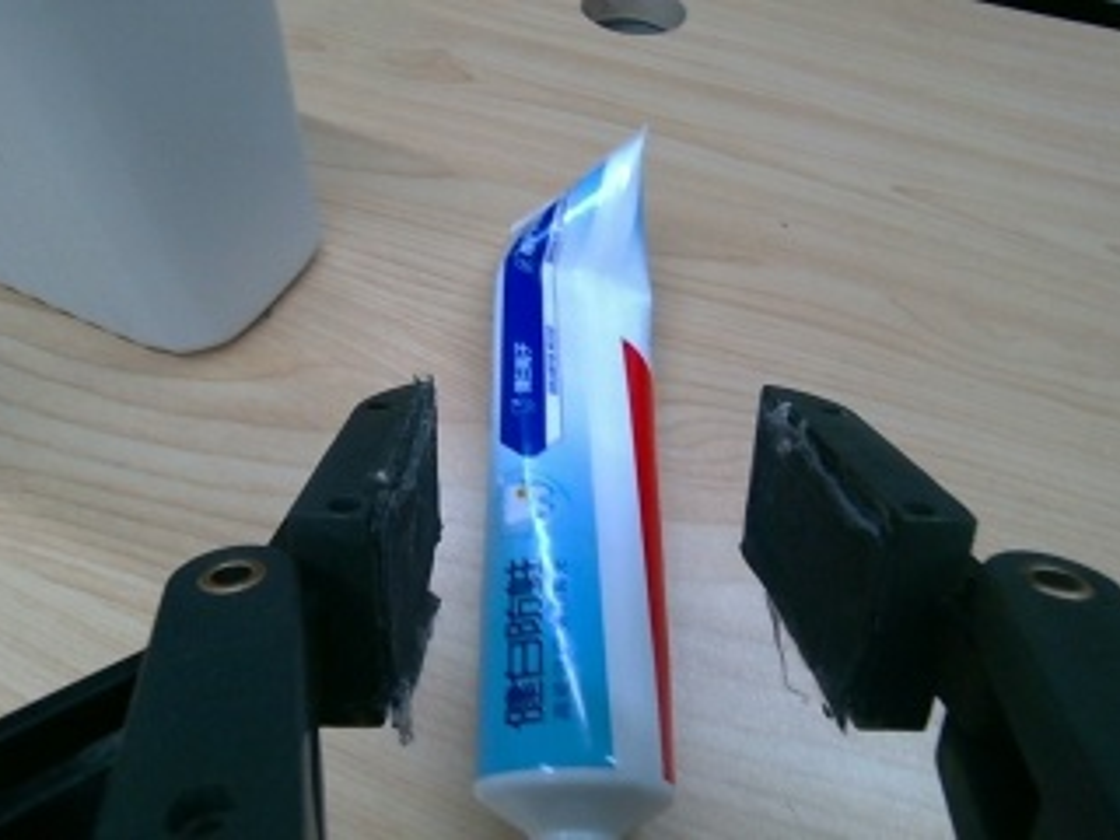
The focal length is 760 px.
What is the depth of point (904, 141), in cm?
30.0
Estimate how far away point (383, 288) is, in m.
0.241
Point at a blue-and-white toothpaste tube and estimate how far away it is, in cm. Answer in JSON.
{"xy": [575, 666], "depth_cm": 13.8}
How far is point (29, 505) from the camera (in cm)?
19.2
